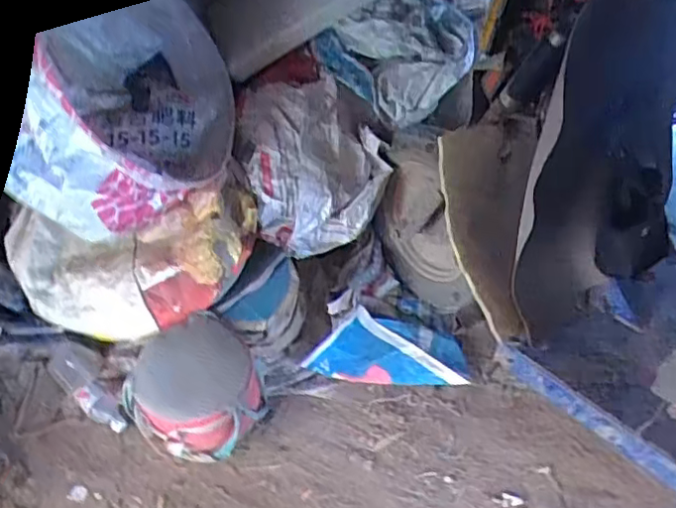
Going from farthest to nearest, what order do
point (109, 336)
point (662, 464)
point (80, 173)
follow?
point (109, 336) → point (80, 173) → point (662, 464)

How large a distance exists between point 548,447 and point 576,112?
2.737 ft

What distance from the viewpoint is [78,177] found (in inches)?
51.01

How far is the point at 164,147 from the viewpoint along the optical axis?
151.9cm

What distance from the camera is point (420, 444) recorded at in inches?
57.79

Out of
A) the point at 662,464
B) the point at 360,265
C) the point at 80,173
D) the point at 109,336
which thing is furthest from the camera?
the point at 360,265

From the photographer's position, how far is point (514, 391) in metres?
1.561

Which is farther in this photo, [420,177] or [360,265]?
[360,265]

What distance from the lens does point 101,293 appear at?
4.617ft

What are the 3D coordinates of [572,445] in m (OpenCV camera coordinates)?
(0.535, 0.438, 1.478)

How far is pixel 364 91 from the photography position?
1.608 m

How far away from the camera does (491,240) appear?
4.017ft

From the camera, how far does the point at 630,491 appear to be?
1.406 m

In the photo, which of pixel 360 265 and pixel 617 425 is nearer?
pixel 617 425

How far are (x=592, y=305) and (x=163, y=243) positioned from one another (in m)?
0.902

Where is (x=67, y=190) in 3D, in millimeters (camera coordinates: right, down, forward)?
(-545, -129, 1306)

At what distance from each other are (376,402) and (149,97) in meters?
0.922

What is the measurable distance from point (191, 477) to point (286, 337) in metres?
0.371

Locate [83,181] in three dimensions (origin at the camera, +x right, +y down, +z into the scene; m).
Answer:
(-0.512, -0.147, 1.302)

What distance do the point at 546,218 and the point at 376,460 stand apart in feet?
2.154

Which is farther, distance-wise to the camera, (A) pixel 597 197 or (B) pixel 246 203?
(B) pixel 246 203

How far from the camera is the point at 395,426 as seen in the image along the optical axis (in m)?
1.490

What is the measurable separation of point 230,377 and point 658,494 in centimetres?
94.6
